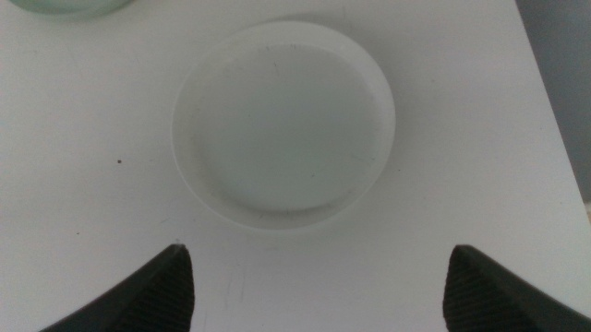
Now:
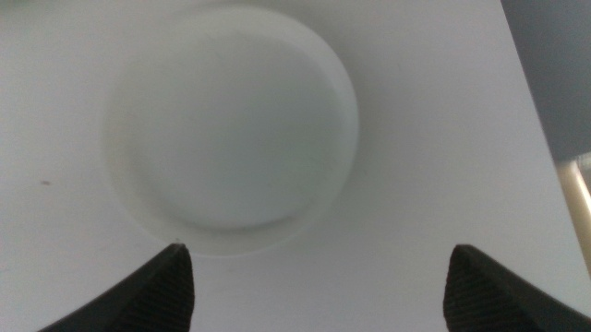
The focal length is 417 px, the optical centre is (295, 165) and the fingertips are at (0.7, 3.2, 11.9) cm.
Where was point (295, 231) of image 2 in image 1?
[333, 217]
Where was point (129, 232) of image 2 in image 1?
[189, 208]
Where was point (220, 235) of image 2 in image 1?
[267, 215]
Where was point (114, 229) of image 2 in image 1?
[175, 204]
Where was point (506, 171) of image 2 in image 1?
[528, 173]
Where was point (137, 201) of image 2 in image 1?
[198, 181]
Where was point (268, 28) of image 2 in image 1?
[319, 41]
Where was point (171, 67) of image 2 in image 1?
[234, 71]
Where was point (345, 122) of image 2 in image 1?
[383, 125]
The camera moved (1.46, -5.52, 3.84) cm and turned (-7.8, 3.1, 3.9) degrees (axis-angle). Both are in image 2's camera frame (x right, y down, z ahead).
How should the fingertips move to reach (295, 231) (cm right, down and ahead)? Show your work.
Same point in image 1: (333, 217)
Lens distortion: small
Corrected for the turn = (333, 217) rotated by (7.8, -3.1, -3.9) degrees = (312, 158)
Shift in y = 158 − 231 = -73 px
Pixels from centre = 158 − 165 = -7 px
Depth = (focal length × move down − pixels from centre × move ahead) ÷ shift = (417 × (-5.52) − (-7) × 3.84) ÷ (-73) = (-2301.84 − (-26.88)) ÷ (-73) = -2274.96 ÷ (-73) = 31.2 cm
Right of the camera = (x − centre x) × depth ÷ focal length = (295 − 295) × 31.2 ÷ 417 = 0.0 cm
Down from the camera = (y − centre y) × depth ÷ focal length = (231 − 165) × 31.2 ÷ 417 = 4.9 cm
Offset = (right, down, depth) − fingertips = (0.0, 4.9, 31.2) − (0.7, 3.2, 11.9) = (-0.7, 1.7, 19.3) cm
Between the fingers? no
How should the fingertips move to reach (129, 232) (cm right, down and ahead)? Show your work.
Same point in image 1: (189, 208)
Lens distortion: small
Corrected for the turn = (189, 208) rotated by (7.8, -3.1, -3.9) degrees = (167, 159)
Shift in y = 159 − 232 = -73 px
Pixels from centre = 159 − 165 = -6 px
Depth = (focal length × move down − pixels from centre × move ahead) ÷ shift = (417 × (-5.52) − (-6) × 3.84) ÷ (-73) = (-2301.84 − (-23.04)) ÷ (-73) = -2278.8 ÷ (-73) = 31.2 cm
Right of the camera = (x − centre x) × depth ÷ focal length = (129 − 295) × 31.2 ÷ 417 = -12.4 cm
Down from the camera = (y − centre y) × depth ÷ focal length = (232 − 165) × 31.2 ÷ 417 = 5.0 cm
Offset = (right, down, depth) − fingertips = (-12.4, 5.0, 31.2) − (0.7, 3.2, 11.9) = (-13.1, 1.8, 19.3) cm
Between the fingers? no
